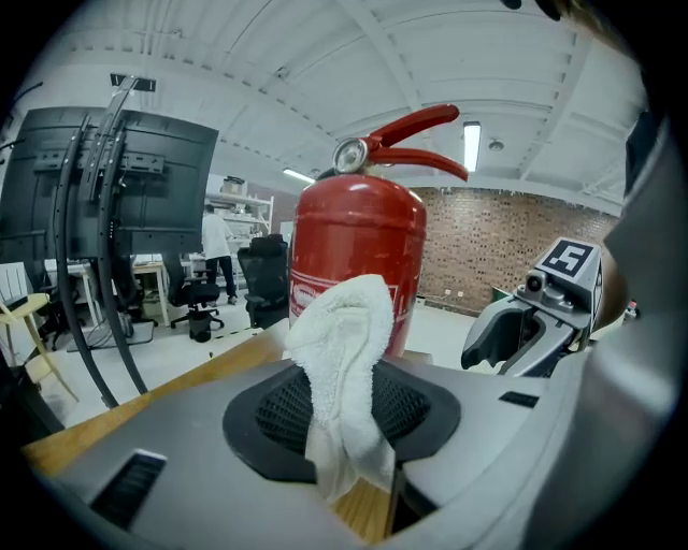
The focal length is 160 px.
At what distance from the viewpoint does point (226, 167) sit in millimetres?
2668

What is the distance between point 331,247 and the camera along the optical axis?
10.1 centimetres

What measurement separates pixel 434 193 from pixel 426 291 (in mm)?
2003

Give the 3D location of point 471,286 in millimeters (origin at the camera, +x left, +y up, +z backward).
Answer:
(-2528, -310, -2584)

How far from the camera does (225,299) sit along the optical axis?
2366mm

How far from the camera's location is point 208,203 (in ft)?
8.244

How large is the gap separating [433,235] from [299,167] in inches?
132.76

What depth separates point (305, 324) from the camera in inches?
3.32

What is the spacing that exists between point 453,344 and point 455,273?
1.556 metres

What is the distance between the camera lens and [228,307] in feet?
6.917

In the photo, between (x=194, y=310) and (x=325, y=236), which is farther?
(x=194, y=310)

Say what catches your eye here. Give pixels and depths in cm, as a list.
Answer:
- white cloth (346, 356): 8.3 cm

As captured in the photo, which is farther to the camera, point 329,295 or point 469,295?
point 469,295

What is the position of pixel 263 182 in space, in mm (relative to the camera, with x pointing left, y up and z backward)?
(1840, 2182, -3536)

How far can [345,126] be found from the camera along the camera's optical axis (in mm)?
1979

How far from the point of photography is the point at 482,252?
243.3 centimetres

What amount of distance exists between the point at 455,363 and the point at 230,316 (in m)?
2.756

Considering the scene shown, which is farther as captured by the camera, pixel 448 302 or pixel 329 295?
pixel 448 302
